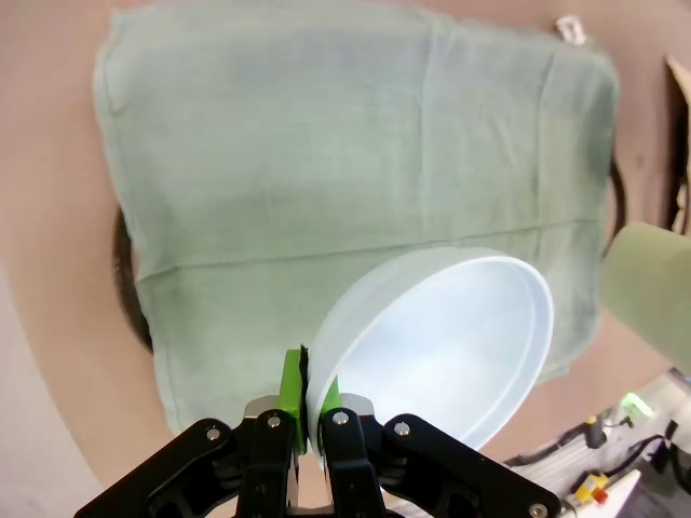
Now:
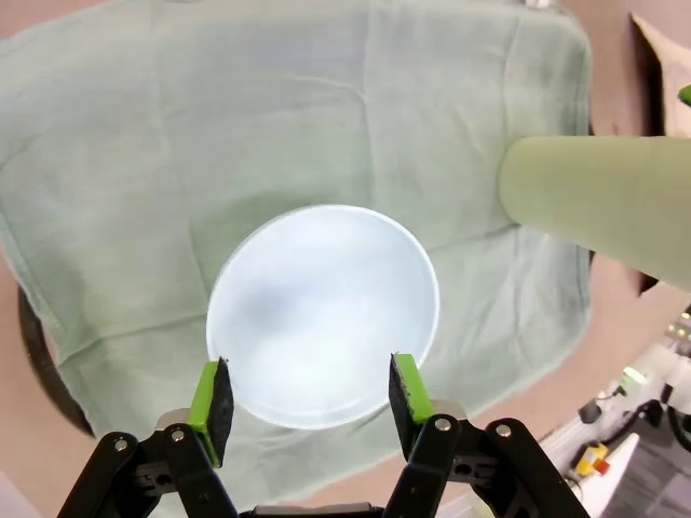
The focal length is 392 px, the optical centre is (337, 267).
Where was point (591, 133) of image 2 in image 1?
[613, 160]
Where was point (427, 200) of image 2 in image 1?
[463, 195]
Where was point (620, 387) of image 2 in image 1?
[627, 418]
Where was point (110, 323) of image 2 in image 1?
[188, 255]
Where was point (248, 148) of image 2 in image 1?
[326, 131]
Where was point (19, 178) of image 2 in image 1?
[136, 124]
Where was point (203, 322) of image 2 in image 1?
[269, 265]
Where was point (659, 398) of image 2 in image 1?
[663, 434]
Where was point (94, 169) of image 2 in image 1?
[199, 128]
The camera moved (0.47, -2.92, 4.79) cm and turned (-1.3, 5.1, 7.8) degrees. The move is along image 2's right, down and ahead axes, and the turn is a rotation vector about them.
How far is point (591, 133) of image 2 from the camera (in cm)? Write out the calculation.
In image 1: (613, 160)
Lens distortion: too large to triangulate
Depth by eye ~ 27.5 cm
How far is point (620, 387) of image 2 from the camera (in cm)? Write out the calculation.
In image 1: (627, 418)
Lens distortion: too large to triangulate
Depth by eye ~ 69.6 cm
